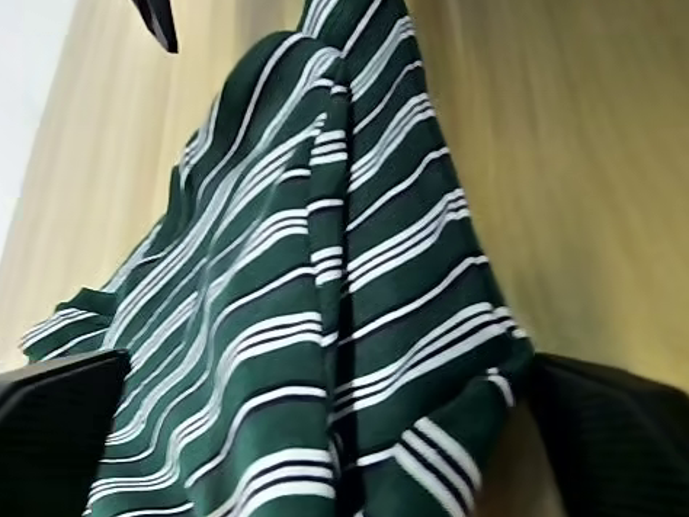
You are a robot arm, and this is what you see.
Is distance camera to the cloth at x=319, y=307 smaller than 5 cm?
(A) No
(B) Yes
(A) No

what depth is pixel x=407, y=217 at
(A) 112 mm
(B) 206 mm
(A) 112 mm

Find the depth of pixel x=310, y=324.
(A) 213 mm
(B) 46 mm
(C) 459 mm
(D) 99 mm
(D) 99 mm

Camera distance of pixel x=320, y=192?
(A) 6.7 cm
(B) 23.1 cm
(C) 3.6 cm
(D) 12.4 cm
(D) 12.4 cm

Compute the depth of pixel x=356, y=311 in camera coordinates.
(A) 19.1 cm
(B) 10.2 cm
(B) 10.2 cm

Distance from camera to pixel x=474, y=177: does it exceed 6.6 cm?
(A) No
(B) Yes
(B) Yes

